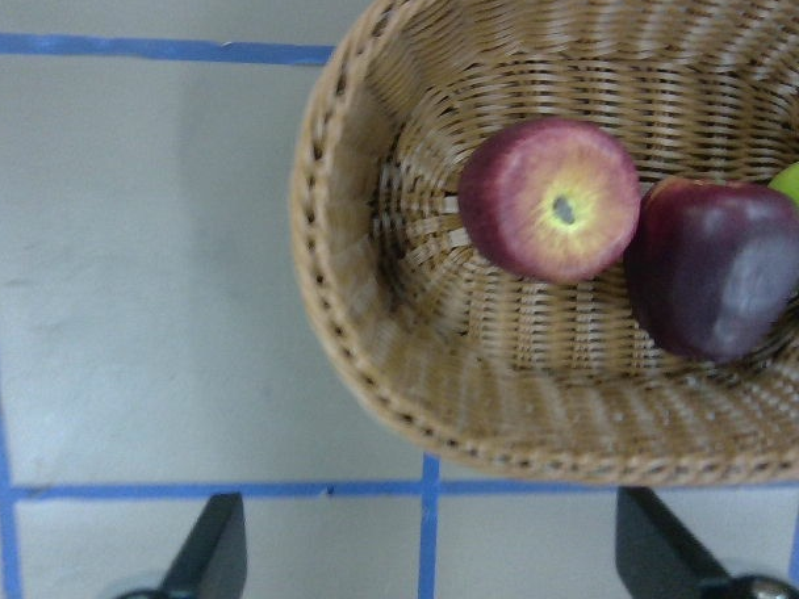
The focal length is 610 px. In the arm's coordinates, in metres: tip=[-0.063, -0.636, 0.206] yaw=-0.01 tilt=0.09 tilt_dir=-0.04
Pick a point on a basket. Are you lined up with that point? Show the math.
Basket: pixel (352, 296)
Going straight down, the gripper lands at: (390, 395)
Gap right in the picture ≈ -0.014 m
Gap up in the picture ≈ 0.042 m
Picture right, in the arm's axes = (cos(yaw), sin(yaw)) = (cos(-0.01), sin(-0.01)) = (1.000, -0.010)
Picture up, in the arm's axes = (-sin(yaw), cos(yaw)) = (0.010, 1.000)
Move = gap right × picture right + gap up × picture up = -0.014 × (1.000, -0.010) + 0.042 × (0.010, 1.000) = (-0.014, 0.042) m
New position = tip + move = (-0.063, -0.636) + (-0.014, 0.042) = (-0.077, -0.594) m
Distance to move = √((-0.014)² + 0.042²) = 0.044 m
Lined up (within 0.02 m)? 0.044 ≥ 0.02, so no
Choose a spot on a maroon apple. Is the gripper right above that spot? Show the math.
Maroon apple: pixel (712, 268)
Going straight down, the gripper lands at: (390, 395)
Gap right in the picture ≈ 0.140 m
Gap up in the picture ≈ 0.051 m
Picture right, in the arm's axes = (cos(yaw), sin(yaw)) = (cos(-0.01), sin(-0.01)) = (1.000, -0.010)
Picture up, in the arm's axes = (-sin(yaw), cos(yaw)) = (0.010, 1.000)
Move = gap right × picture right + gap up × picture up = 0.140 × (1.000, -0.010) + 0.051 × (0.010, 1.000) = (0.141, 0.050) m
New position = tip + move = (-0.063, -0.636) + (0.141, 0.050) = (0.078, -0.586) m
Distance to move = √(0.141² + 0.050²) = 0.150 m
Lined up (within 0.02 m)? 0.150 ≥ 0.02, so no
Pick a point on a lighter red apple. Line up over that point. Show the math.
Lighter red apple: pixel (549, 197)
Going straight down, the gripper lands at: (390, 395)
Gap right in the picture ≈ 0.067 m
Gap up in the picture ≈ 0.083 m
Picture right, in the arm's axes = (cos(yaw), sin(yaw)) = (cos(-0.01), sin(-0.01)) = (1.000, -0.010)
Picture up, in the arm's axes = (-sin(yaw), cos(yaw)) = (0.010, 1.000)
Move = gap right × picture right + gap up × picture up = 0.067 × (1.000, -0.010) + 0.083 × (0.010, 1.000) = (0.068, 0.082) m
New position = tip + move = (-0.063, -0.636) + (0.068, 0.082) = (0.005, -0.554) m
Distance to move = √(0.068² + 0.082²) = 0.107 m
Lined up to begin with (within 0.02 m)? 0.107 ≥ 0.02, so no
